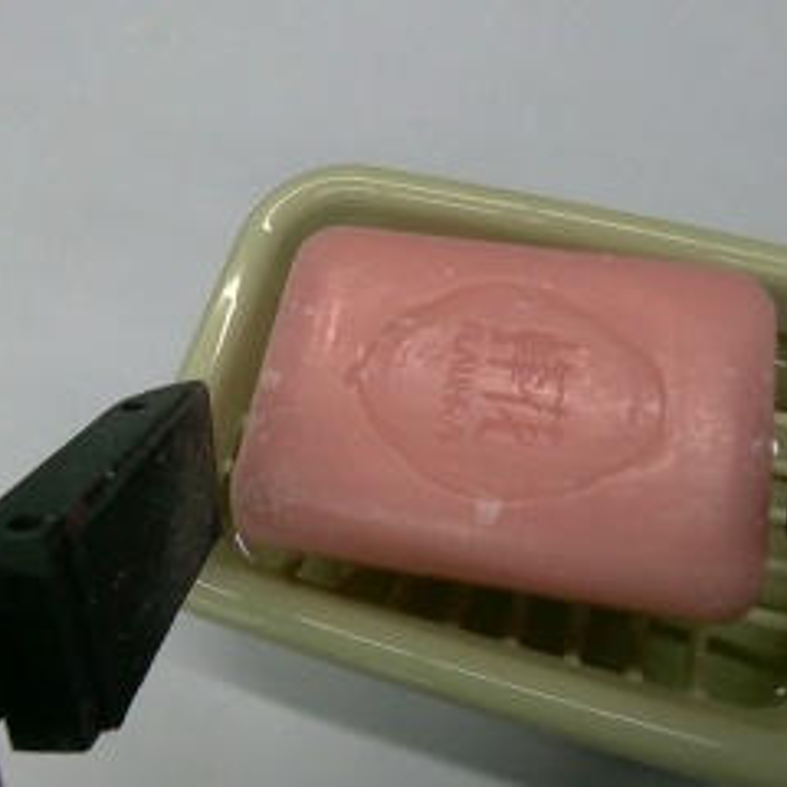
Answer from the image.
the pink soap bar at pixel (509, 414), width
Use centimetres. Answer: The pink soap bar at pixel (509, 414): about 5.1 centimetres.
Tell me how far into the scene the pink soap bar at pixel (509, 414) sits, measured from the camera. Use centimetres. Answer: It's roughly 10.2 centimetres from the lens.
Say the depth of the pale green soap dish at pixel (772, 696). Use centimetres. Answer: Somewhere near 10.8 centimetres.
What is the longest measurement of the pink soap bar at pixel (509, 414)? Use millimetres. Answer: It comes to about 75 millimetres.
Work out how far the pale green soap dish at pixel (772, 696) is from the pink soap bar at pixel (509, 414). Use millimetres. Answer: ~60 millimetres
